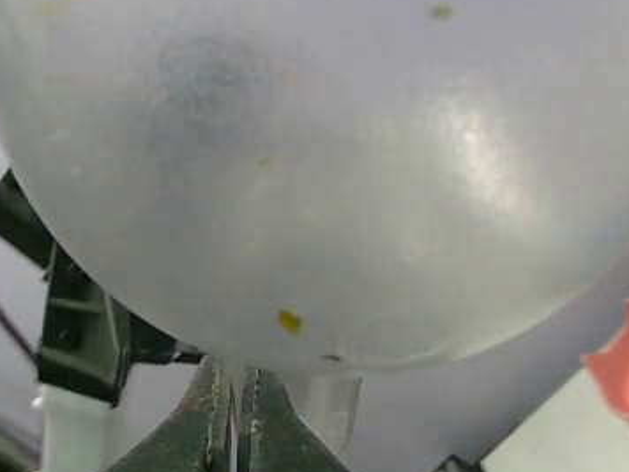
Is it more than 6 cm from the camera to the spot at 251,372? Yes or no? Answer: Yes.
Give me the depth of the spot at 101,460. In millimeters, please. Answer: Its depth is about 492 mm.
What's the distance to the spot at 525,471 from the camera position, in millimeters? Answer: It's about 783 mm away.
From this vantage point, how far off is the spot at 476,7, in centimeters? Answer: It's roughly 7.7 cm from the lens.
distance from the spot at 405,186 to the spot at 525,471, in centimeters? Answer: My estimate is 78.2 cm.
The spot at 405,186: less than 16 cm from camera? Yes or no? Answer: Yes.
